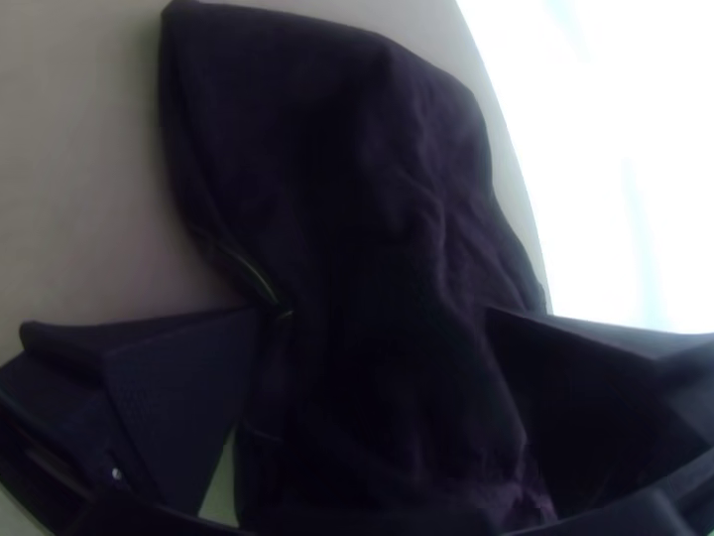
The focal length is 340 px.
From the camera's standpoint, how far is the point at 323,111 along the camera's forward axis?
0.372ft

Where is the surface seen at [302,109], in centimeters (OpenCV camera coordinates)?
(-2.0, -5.6, 11.1)

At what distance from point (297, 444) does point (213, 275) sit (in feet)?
0.186

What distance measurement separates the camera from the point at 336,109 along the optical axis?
0.377 feet

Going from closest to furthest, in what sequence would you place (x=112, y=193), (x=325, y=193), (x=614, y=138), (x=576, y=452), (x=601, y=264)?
(x=576, y=452)
(x=112, y=193)
(x=325, y=193)
(x=614, y=138)
(x=601, y=264)

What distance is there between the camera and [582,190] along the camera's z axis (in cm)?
40.0

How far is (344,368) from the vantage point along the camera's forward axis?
101 mm

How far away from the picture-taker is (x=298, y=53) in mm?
106

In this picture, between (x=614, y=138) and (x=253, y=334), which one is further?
(x=614, y=138)

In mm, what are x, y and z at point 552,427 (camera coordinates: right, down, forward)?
(46, 40, 66)

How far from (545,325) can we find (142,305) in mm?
106

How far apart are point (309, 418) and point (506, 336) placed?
63 millimetres

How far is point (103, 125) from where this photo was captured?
0.076 metres

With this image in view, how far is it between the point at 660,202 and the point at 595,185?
0.106 metres

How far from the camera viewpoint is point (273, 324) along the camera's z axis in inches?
3.92

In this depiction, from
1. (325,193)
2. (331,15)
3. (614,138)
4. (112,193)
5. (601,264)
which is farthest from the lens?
(601,264)

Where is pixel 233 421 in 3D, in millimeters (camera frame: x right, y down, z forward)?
(-35, 43, 84)

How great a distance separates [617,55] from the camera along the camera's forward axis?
0.995 feet

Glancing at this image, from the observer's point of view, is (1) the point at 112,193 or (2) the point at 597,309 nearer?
(1) the point at 112,193

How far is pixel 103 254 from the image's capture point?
0.253ft

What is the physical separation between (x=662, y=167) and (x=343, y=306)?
484 mm

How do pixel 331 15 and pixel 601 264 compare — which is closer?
pixel 331 15

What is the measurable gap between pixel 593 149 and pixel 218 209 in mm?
489
